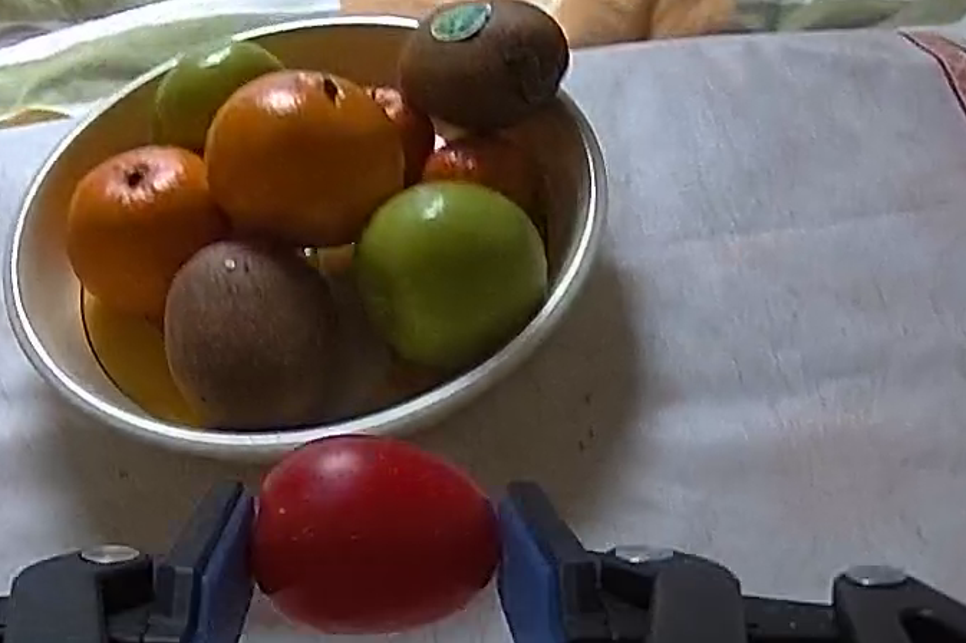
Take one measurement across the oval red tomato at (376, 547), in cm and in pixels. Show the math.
Actual span ≈ 2.6 cm
Edge pixels: (376, 439), (376, 633)
Apparent span = 633 - 439 = 194 px
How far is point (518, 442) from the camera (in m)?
0.315
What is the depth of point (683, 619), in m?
0.086
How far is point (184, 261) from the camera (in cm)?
33.6
